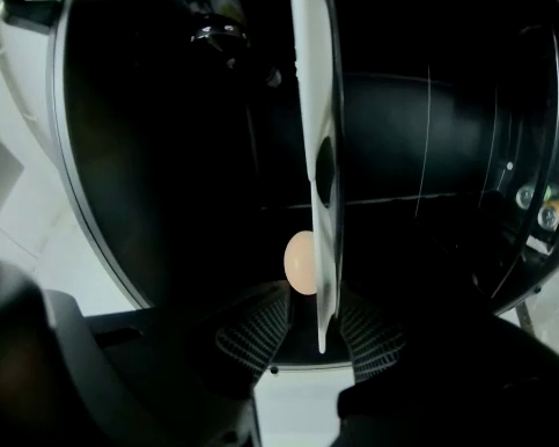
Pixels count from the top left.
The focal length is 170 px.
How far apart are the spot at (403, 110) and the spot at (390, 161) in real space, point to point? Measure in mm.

103 mm.

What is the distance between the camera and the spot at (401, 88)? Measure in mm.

204 mm.

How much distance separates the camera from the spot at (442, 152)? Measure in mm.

248 mm.

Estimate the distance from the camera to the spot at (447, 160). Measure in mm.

255 mm.

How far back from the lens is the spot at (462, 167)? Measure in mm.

253 mm.

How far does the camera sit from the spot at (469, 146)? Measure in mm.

222 mm.

